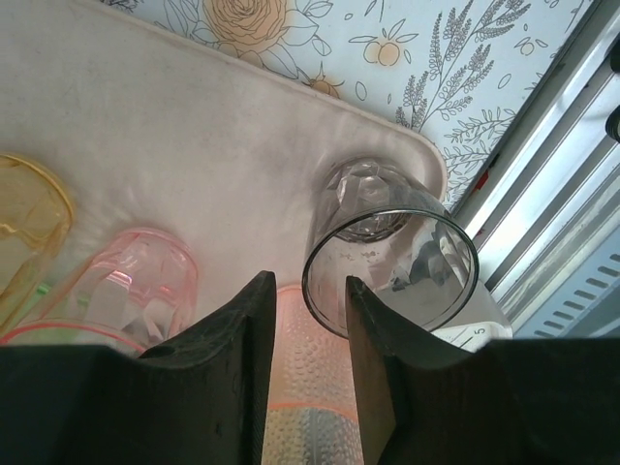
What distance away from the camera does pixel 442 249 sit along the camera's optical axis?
0.17 m

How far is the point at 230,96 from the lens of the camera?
19.2 cm

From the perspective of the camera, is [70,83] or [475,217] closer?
[70,83]

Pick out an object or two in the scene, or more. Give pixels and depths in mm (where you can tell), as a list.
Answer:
- smoky grey glass (387, 242)
- metal rail (542, 194): 228 mm
- pink glass (136, 276)
- pale-pink tray (145, 126): 200 mm

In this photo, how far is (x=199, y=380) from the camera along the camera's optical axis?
0.06 metres

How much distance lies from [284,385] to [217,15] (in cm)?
17.9

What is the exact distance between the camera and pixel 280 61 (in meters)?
0.19

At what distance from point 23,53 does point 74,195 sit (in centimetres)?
7.6

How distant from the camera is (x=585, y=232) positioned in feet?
0.79

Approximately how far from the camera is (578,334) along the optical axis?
0.957ft

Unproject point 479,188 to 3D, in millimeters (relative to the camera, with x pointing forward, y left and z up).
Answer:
(226, -103, 27)

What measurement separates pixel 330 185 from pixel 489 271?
138 mm

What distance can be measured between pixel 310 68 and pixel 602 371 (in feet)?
0.60

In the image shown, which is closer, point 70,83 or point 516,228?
point 70,83

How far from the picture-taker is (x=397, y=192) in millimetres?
170

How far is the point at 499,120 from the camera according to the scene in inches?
7.95

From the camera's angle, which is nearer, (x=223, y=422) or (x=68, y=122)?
(x=223, y=422)

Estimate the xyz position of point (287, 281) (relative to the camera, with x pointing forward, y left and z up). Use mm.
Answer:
(258, 13, -33)
